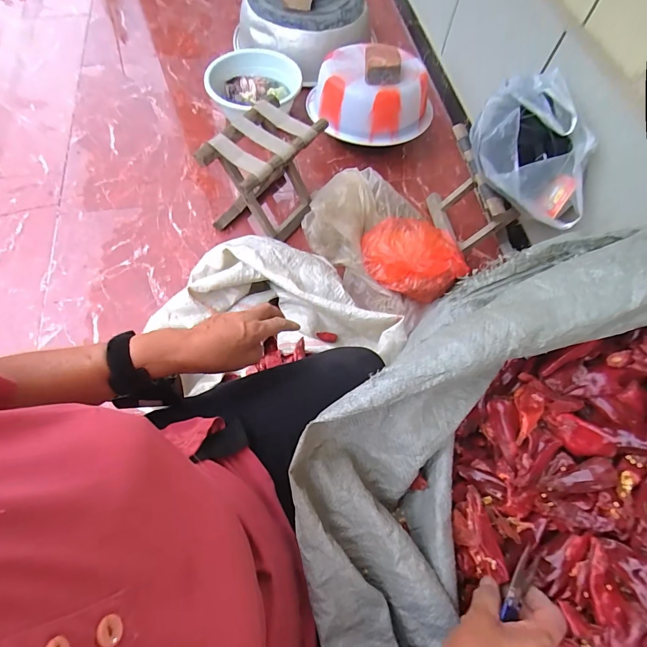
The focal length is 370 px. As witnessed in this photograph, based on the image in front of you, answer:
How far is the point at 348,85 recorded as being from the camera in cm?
117.5

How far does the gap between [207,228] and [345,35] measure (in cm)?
101.6

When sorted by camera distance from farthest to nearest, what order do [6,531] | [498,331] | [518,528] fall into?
[518,528]
[498,331]
[6,531]

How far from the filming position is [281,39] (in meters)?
1.390

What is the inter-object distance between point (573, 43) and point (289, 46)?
96.3cm

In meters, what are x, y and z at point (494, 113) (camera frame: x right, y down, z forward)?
(0.397, -0.486, 0.851)

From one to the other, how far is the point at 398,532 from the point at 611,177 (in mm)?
1786

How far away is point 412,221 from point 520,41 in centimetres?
93.5

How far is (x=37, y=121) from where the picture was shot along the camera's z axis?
128.8 cm

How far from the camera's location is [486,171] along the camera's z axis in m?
0.849

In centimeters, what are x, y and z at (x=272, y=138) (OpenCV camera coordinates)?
(-13.6, -48.9, 97.0)

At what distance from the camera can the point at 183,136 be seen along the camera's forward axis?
1.343m

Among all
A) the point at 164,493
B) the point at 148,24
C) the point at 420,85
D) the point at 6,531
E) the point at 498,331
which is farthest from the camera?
the point at 148,24

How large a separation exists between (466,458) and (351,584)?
18.0cm

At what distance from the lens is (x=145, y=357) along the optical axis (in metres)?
0.367

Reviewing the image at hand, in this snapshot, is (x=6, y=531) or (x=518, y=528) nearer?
(x=6, y=531)

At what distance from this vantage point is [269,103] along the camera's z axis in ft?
3.301

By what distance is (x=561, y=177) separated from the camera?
85.2 centimetres

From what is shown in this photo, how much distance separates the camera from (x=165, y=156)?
125.2cm

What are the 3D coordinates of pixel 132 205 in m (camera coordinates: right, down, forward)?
(-0.608, -0.376, 1.165)

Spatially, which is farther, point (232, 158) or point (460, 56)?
point (460, 56)

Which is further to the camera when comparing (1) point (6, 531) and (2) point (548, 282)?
(2) point (548, 282)

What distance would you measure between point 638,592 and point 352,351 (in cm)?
38.4
